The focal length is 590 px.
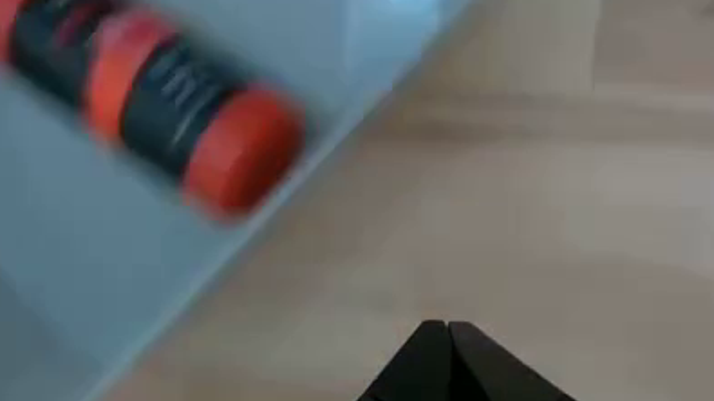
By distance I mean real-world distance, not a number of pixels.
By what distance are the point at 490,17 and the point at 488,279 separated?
7.0cm

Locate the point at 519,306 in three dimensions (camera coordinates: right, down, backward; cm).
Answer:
(4.5, 3.0, -16.0)

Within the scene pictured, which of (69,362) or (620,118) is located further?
(69,362)

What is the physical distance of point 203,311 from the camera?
17.8 centimetres

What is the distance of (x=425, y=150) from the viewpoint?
0.527 feet

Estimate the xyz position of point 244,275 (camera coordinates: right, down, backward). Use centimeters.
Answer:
(-3.3, 2.2, -17.5)

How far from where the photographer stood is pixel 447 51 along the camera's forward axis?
15.7cm

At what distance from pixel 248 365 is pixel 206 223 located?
0.147 feet

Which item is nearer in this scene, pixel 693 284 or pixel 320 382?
pixel 693 284

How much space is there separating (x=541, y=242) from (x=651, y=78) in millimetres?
50

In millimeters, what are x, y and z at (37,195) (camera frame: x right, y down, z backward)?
(-97, -1, -184)

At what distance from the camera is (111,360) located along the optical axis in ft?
0.61

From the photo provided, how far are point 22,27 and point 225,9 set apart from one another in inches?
1.96

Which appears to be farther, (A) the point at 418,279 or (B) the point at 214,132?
(A) the point at 418,279

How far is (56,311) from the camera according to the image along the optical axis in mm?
187

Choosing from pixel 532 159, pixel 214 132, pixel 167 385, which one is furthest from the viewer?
pixel 167 385

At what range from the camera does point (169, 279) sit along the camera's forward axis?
179mm

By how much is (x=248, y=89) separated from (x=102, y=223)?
2.95 inches

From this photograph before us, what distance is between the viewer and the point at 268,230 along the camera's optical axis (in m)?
0.17

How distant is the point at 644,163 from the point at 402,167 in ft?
0.21

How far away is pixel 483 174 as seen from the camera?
0.16 meters

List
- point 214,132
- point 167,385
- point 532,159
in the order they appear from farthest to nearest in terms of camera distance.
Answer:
point 167,385, point 532,159, point 214,132

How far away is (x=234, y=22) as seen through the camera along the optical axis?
167 millimetres
